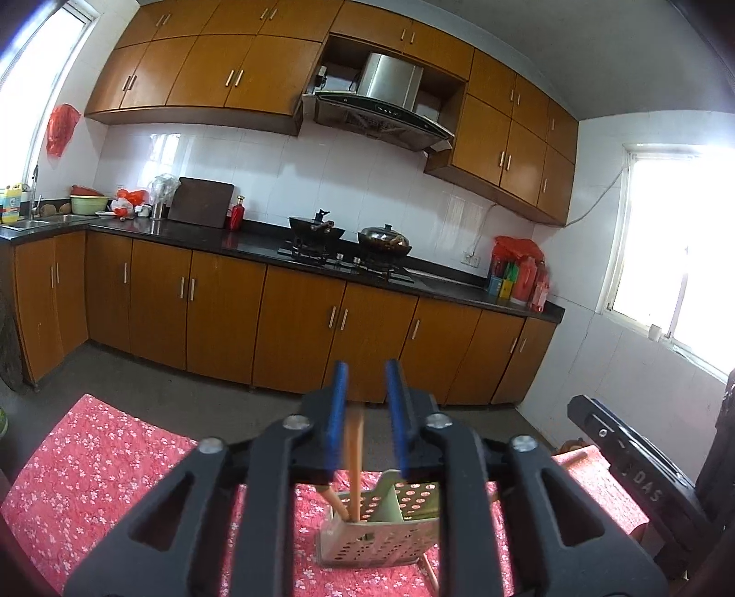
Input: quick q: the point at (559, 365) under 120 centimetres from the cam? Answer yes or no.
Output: No
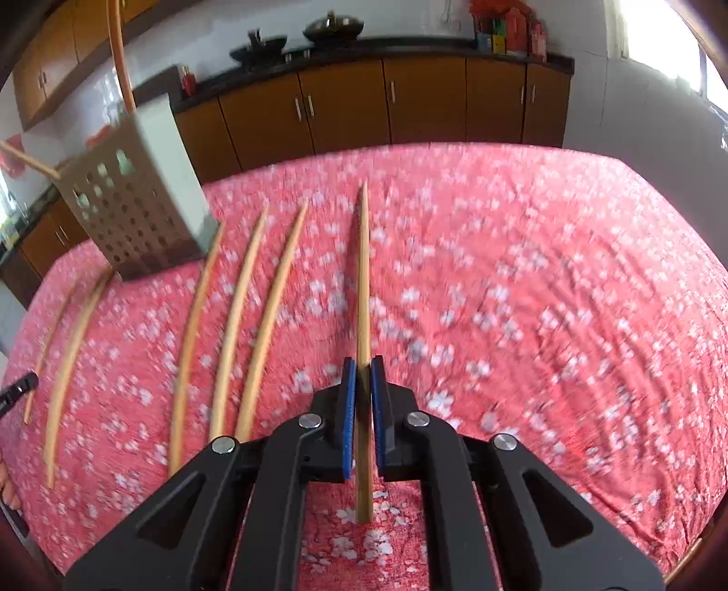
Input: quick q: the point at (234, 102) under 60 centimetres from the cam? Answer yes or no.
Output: No
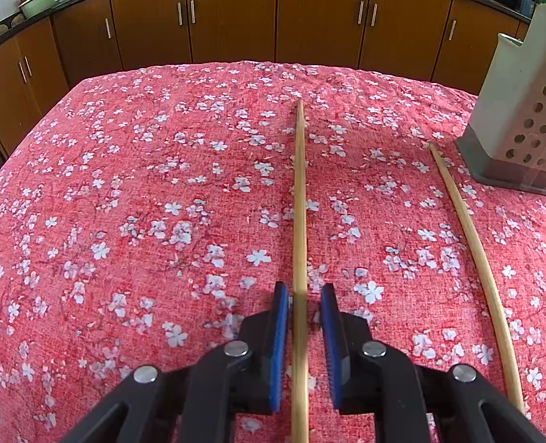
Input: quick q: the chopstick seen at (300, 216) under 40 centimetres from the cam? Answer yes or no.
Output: Yes
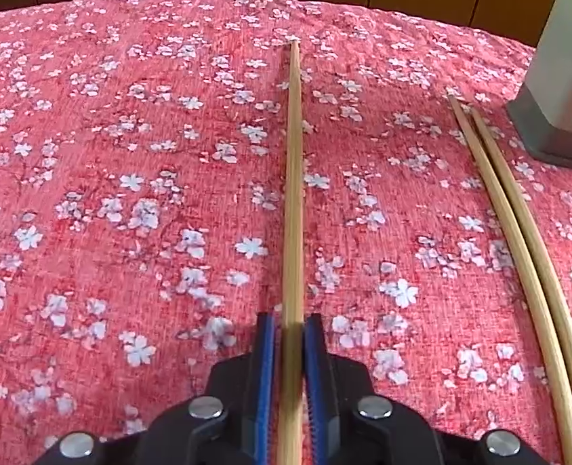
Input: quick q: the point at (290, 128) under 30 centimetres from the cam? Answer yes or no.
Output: Yes
